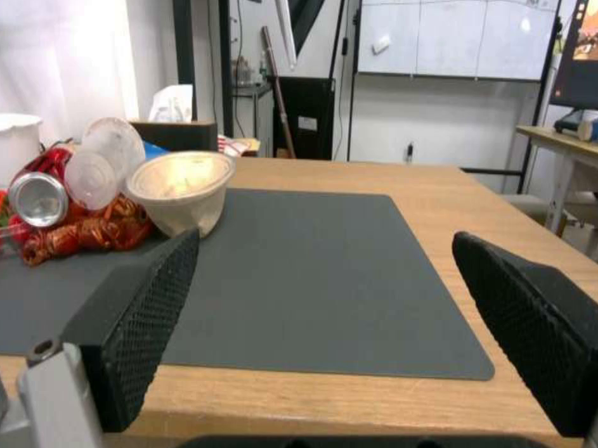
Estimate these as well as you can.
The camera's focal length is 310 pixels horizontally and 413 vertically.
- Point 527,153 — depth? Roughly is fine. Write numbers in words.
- Two hundred sixty-one centimetres.
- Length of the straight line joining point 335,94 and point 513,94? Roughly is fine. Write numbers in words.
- One hundred sixty-two centimetres.
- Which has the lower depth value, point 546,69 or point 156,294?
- Point 156,294.
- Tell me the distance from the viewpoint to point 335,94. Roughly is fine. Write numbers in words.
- Two hundred eighty centimetres.
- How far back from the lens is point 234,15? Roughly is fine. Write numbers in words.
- Two hundred forty-three centimetres.
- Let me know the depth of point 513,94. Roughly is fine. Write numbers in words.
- Two hundred seventy-eight centimetres.
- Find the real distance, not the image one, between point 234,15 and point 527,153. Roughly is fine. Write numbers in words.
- Two hundred fifty-nine centimetres.
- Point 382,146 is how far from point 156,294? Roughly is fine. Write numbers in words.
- Three hundred seven centimetres.
